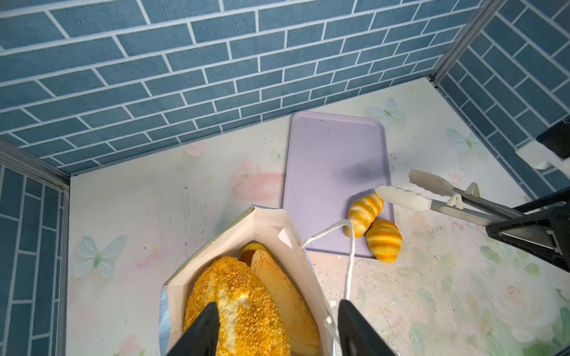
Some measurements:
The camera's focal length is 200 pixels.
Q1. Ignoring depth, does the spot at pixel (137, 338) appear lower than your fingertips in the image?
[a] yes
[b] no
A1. a

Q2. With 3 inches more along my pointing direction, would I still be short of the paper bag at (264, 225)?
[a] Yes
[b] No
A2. a

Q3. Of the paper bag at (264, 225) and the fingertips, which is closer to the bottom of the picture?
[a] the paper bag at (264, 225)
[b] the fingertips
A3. b

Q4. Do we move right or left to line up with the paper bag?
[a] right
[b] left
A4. b

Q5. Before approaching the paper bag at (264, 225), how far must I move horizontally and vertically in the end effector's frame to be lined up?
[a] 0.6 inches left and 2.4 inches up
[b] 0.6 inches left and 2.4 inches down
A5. b

